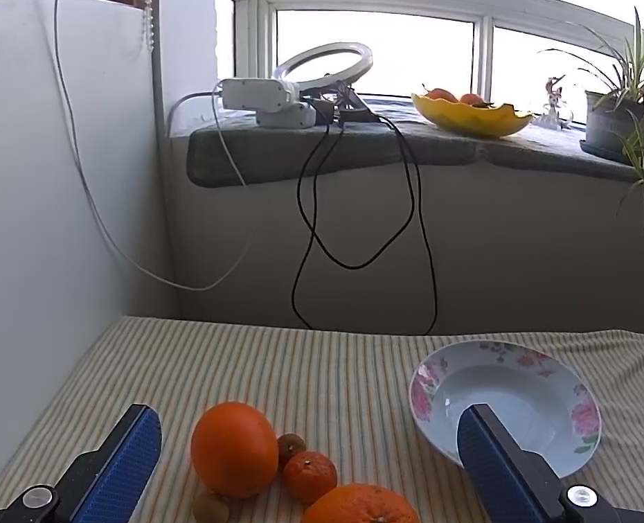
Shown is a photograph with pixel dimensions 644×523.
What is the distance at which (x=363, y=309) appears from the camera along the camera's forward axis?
681 mm

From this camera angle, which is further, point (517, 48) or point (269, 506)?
point (517, 48)

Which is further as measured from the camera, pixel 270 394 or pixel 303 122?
pixel 303 122

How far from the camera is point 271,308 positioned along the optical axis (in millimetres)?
683

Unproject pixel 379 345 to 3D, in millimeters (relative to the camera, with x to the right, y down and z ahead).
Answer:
(63, 90, 451)

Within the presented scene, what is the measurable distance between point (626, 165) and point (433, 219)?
0.363 m

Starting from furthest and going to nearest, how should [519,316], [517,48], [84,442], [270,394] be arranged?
[517,48]
[519,316]
[270,394]
[84,442]

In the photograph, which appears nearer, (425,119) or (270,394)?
(270,394)

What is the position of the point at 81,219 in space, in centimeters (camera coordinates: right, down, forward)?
(-26.0, -5.0, 41.1)

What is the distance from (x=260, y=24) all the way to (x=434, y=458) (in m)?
1.262

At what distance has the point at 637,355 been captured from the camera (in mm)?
411

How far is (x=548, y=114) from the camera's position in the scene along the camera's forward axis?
3.661ft

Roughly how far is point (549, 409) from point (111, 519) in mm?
380

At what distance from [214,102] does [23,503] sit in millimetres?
684

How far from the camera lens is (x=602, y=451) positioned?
0.971 feet

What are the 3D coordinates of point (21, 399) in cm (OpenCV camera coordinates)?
(-27.0, 11.9, 30.0)

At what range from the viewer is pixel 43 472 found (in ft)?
0.866

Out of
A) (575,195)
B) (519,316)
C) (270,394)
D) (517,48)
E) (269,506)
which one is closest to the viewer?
(269,506)

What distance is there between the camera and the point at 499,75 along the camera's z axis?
123.2cm

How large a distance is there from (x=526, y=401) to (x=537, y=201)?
35.6 cm

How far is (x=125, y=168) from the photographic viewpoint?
502 mm

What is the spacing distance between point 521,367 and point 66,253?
475 mm

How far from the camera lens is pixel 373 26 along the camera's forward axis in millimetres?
1199
